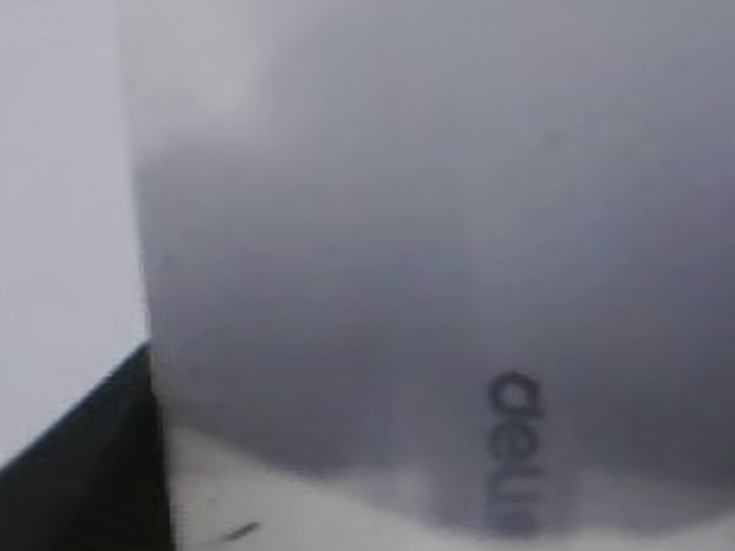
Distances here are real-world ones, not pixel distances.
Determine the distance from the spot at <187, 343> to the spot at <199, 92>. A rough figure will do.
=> Between the spot at <187, 343> and the spot at <199, 92>, the distance is 22 mm.
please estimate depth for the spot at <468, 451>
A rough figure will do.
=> The spot at <468, 451> sits 101 mm from the camera.
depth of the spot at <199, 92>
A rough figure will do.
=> Relative to the camera, the spot at <199, 92> sits at a depth of 91 mm.
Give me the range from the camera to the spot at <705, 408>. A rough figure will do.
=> The depth of the spot at <705, 408> is 98 mm.
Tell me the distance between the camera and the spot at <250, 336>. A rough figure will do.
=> From the viewpoint of this photo, the spot at <250, 336> is 100 mm away.
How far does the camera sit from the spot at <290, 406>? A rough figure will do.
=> The distance from the camera to the spot at <290, 406> is 102 mm.
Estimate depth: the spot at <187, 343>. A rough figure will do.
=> The spot at <187, 343> is at a depth of 101 mm.
